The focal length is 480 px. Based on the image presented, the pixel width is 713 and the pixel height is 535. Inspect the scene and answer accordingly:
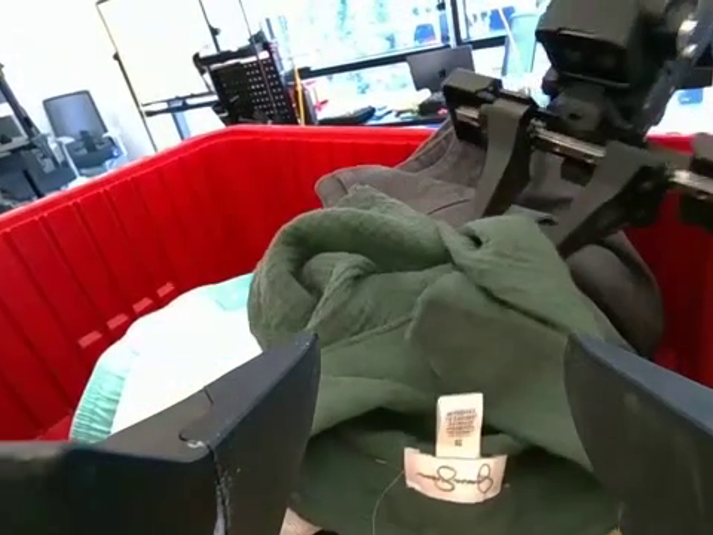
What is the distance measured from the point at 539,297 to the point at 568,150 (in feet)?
0.390

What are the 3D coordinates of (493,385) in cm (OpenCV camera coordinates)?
(5.4, 4.7, 18.6)

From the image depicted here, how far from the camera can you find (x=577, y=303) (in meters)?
0.184

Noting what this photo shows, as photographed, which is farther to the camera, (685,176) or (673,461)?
(685,176)

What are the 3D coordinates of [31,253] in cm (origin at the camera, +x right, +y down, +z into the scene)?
(-29.2, -1.3, 44.7)

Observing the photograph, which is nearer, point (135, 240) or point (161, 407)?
point (161, 407)

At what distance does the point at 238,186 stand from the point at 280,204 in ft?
0.190

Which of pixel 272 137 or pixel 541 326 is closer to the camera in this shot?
pixel 541 326

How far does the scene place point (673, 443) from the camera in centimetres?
6.6

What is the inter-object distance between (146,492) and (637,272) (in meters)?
0.300

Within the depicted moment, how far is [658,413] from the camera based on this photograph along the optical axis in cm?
6.9

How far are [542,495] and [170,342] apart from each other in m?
0.205

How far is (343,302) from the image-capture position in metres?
0.218

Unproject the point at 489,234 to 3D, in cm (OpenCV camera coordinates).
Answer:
(5.6, -1.4, 20.1)

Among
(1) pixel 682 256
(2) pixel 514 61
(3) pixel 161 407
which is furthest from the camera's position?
(2) pixel 514 61

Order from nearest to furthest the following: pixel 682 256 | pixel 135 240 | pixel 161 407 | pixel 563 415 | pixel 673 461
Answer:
pixel 673 461, pixel 563 415, pixel 161 407, pixel 682 256, pixel 135 240

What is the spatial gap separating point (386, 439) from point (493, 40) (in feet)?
11.601

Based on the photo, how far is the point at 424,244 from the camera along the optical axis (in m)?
0.210

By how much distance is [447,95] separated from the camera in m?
0.309

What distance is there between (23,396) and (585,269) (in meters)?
0.491

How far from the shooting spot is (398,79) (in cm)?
342.6

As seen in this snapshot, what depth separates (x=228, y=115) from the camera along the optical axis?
93.13 inches

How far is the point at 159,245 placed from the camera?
0.544 m
